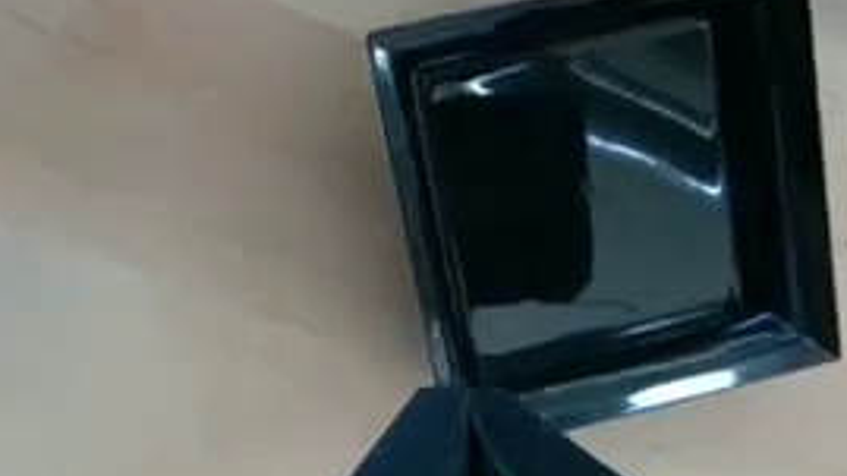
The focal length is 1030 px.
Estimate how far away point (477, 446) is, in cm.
9.0
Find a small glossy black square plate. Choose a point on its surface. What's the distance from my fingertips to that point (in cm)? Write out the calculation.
Where the fingertips would meet: at (488, 442), depth ≈ 10.9 cm
Small glossy black square plate: at (612, 181), depth ≈ 15.7 cm
Ahead = object depth − fingertip depth = 15.7 − 10.9 = 4.8 cm
Right of the fingertips ≈ 2.4 cm
Down from the fingertips ≈ -3.2 cm
Distance = √(ahead² + right² + down²) = √(4.8² + 2.4² + (-3.2)²) = 6.2 cm
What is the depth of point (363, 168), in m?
0.15
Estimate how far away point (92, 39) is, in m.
0.14
